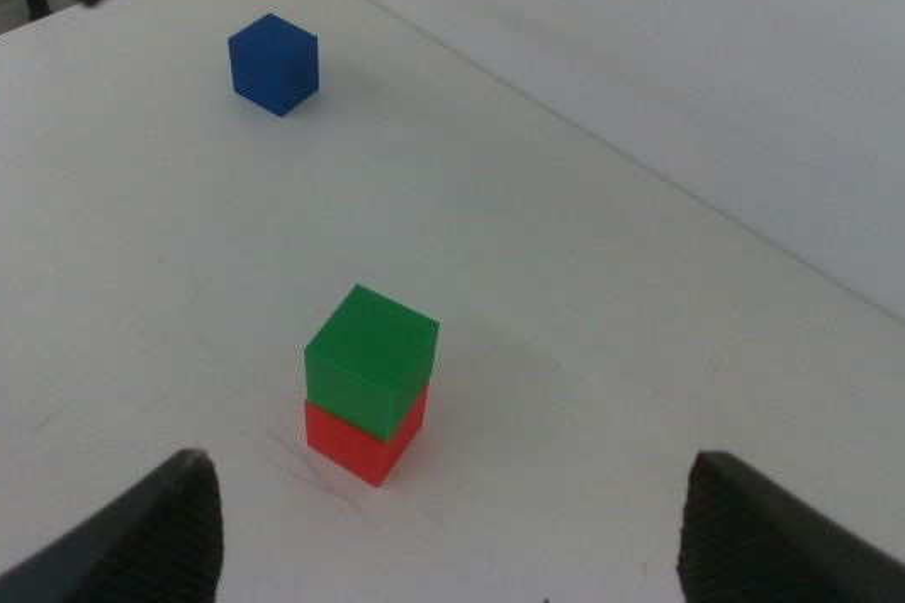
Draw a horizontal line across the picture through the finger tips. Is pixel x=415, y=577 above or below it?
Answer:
In the picture, pixel x=415, y=577 is below the finger tips.
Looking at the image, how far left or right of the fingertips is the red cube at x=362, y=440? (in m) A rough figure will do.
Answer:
Just about 0.04 metres left.
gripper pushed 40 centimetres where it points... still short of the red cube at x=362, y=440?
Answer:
no
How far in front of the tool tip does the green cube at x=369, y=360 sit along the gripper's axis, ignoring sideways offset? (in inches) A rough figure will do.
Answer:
Close to 10 inches.
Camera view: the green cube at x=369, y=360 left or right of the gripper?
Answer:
Left, as far as I can tell.
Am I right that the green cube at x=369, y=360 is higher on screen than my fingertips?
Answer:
Yes.
